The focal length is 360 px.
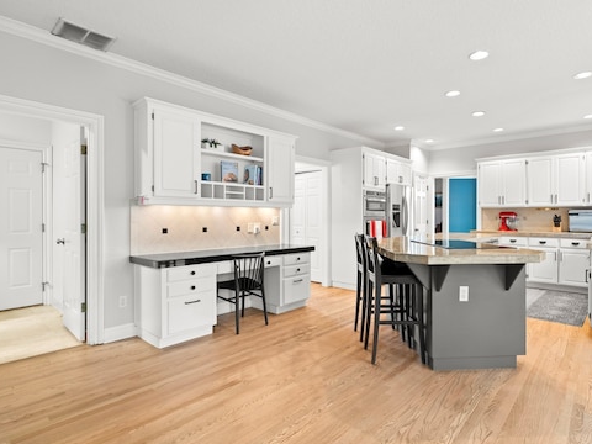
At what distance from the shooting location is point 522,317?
2.77 metres

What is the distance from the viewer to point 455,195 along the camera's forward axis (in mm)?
8462

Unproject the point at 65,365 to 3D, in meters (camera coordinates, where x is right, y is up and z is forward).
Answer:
(-1.86, -1.17, 3.11)

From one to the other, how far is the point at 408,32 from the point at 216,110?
7.94 feet

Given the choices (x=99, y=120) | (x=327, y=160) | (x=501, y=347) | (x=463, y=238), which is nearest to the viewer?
(x=501, y=347)

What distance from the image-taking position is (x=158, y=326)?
3432mm

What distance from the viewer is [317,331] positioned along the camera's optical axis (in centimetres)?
385

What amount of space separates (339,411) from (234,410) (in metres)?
0.66

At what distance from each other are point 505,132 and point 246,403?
627cm

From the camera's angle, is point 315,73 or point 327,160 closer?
point 315,73

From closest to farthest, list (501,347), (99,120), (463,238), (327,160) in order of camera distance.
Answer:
(501,347), (99,120), (463,238), (327,160)

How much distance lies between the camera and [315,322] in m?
4.16

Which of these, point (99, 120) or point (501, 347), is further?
point (99, 120)

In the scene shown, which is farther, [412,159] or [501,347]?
[412,159]

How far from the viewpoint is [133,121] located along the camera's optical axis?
379cm

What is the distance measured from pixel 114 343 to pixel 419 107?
15.2ft

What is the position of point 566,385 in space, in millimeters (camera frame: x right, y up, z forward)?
(1951, -1176, 2479)

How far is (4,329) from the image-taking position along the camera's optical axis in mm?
4066

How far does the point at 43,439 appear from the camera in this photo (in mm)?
2105

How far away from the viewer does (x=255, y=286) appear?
4079 mm

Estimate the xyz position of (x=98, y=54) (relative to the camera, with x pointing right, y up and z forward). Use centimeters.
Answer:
(-181, 154, 350)

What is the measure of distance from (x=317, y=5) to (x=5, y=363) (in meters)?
3.79

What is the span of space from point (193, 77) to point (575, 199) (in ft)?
19.8
